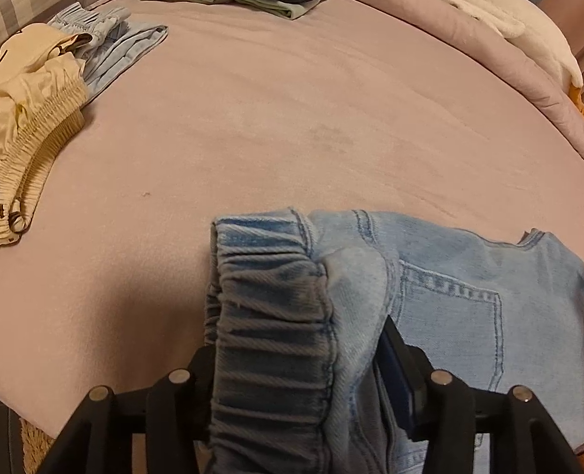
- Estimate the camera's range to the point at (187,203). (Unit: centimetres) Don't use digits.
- sixteen centimetres
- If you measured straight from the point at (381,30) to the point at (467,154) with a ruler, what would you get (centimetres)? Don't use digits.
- twenty-six centimetres
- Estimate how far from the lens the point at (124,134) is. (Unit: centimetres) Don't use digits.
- seventeen centimetres
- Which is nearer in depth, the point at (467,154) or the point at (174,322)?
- the point at (174,322)
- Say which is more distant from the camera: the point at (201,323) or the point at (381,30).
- the point at (381,30)
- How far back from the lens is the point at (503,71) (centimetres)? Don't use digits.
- forty-one centimetres
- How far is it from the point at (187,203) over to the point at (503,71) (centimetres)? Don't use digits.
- sixty-six centimetres
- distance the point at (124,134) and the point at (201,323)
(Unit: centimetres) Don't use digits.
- fourteen centimetres
